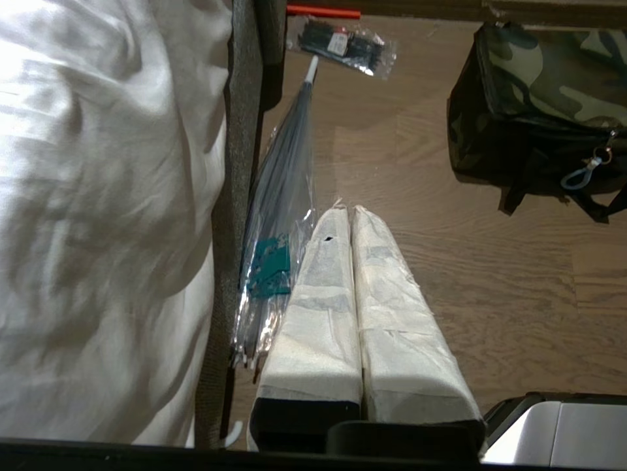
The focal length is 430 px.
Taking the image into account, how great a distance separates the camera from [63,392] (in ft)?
0.650

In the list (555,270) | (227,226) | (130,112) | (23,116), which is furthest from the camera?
(555,270)

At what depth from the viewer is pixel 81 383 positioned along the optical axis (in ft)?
0.692

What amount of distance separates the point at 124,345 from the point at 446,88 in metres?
0.800

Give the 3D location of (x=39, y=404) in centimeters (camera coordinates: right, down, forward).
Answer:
(-12.2, 7.5, 18.5)

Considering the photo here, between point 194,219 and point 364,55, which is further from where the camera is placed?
point 364,55

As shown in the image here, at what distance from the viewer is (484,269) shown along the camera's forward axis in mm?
735

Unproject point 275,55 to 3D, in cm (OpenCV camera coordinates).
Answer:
(-6.5, -30.5, 72.3)

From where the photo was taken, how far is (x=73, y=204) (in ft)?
0.673

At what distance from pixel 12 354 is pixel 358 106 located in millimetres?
763

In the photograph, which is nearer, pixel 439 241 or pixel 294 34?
pixel 439 241

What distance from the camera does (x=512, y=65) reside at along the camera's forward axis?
2.197 ft

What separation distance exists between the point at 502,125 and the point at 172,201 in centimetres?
54.0

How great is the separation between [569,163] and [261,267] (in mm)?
526

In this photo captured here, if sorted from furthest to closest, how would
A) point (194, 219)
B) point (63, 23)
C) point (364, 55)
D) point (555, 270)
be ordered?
point (364, 55), point (555, 270), point (194, 219), point (63, 23)

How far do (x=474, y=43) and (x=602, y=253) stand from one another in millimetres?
426

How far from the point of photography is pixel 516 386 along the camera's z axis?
671mm

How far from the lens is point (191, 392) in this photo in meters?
0.345

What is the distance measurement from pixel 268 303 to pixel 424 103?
51.2 cm

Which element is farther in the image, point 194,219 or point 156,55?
point 194,219

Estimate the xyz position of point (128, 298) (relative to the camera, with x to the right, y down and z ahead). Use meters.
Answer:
(-0.117, 0.040, 0.266)

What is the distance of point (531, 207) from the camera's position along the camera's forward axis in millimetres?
774

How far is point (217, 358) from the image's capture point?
0.497m
